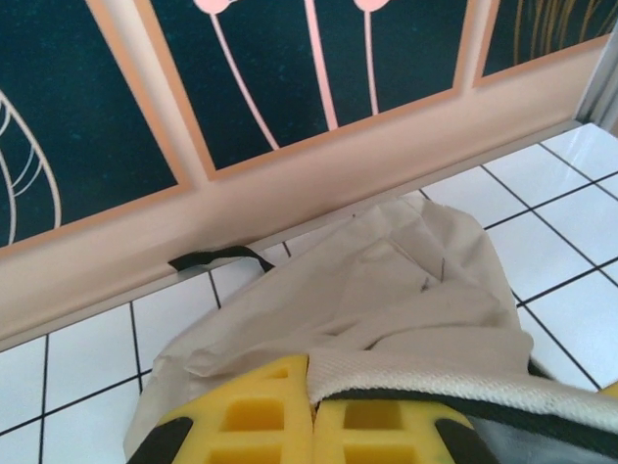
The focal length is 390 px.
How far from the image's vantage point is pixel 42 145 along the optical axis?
33.9 cm

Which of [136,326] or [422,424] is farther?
[136,326]

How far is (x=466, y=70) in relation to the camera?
18.56 inches

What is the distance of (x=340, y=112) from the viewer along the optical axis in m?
0.440

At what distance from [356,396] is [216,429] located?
2.6 cm

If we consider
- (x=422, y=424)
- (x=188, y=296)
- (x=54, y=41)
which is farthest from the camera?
(x=188, y=296)

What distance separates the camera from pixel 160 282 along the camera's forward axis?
48.4cm

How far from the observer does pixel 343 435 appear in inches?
2.37

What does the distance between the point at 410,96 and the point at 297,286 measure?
26.3 centimetres

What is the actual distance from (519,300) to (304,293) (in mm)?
229

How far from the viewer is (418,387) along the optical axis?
70 mm

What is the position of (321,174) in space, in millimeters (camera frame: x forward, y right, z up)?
(495, 16, 73)

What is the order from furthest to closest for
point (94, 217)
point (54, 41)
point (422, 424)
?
point (94, 217), point (54, 41), point (422, 424)

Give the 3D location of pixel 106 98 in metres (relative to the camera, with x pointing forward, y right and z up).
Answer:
(0.334, -0.176, 0.116)

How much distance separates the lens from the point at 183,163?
1.336 ft

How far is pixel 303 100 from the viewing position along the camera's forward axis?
1.347ft

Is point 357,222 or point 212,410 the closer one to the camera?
point 212,410

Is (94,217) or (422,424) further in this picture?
(94,217)

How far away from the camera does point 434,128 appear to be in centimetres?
51.6

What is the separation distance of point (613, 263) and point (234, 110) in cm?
44.1

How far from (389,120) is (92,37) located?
322 millimetres

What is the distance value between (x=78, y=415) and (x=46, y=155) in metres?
0.257

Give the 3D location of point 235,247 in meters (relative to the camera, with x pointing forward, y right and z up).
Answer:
(0.503, -0.095, -0.020)
